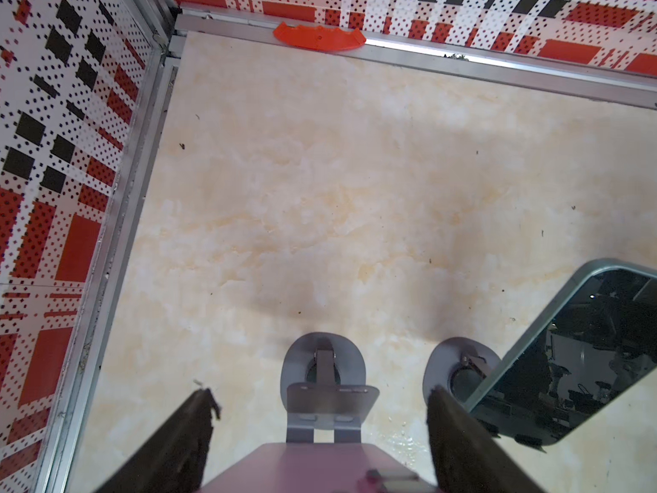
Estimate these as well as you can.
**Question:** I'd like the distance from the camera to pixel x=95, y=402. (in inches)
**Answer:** 10.7 in

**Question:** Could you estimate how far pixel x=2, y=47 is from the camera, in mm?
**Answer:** 214 mm

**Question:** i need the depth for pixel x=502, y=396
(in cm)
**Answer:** 20.5 cm

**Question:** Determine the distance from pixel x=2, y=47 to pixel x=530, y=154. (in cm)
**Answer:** 50.3 cm

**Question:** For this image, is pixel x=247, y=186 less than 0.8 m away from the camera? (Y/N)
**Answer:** Y

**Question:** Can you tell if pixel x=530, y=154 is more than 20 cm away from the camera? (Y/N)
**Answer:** Y

